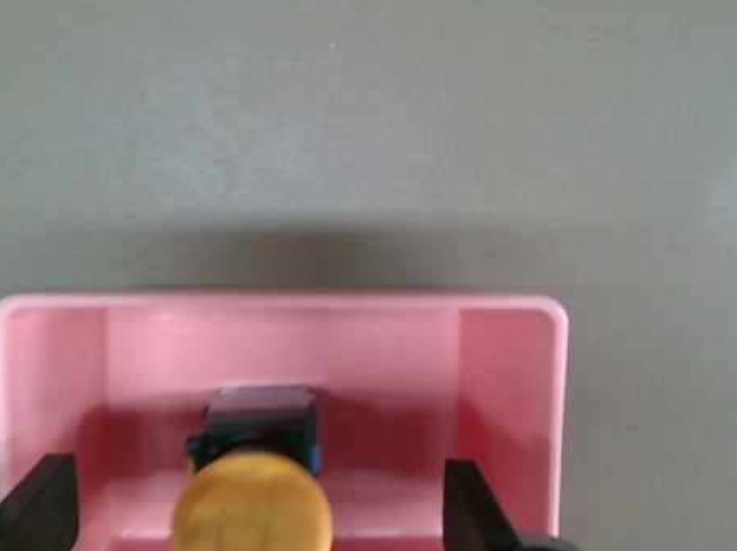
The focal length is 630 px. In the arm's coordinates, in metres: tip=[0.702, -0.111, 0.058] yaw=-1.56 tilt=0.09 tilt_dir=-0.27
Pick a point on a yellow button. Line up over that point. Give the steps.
Yellow button: pixel (252, 530)
Going straight down, the gripper lands at: (266, 474)
Error right in the picture ≈ -0.003 m
Error up in the picture ≈ -0.006 m
Picture right, in the arm's axes = (cos(yaw), sin(yaw)) = (cos(-1.56), sin(-1.56)) = (0.011, -1.000)
Picture up, in the arm's axes = (-sin(yaw), cos(yaw)) = (1.000, 0.011)
Move = error right × picture right + error up × picture up = -0.003 × (0.011, -1.000) + (-0.006) × (1.000, 0.011) = (-0.006, 0.003) m
Goal = tip + move = (0.702, -0.111) + (-0.006, 0.003) = (0.696, -0.108) m
Distance to move = √((-0.006)² + 0.003²) = 0.007 m
Lined up to begin with (within 0.02 m)? 0.007 < 0.02, so yes
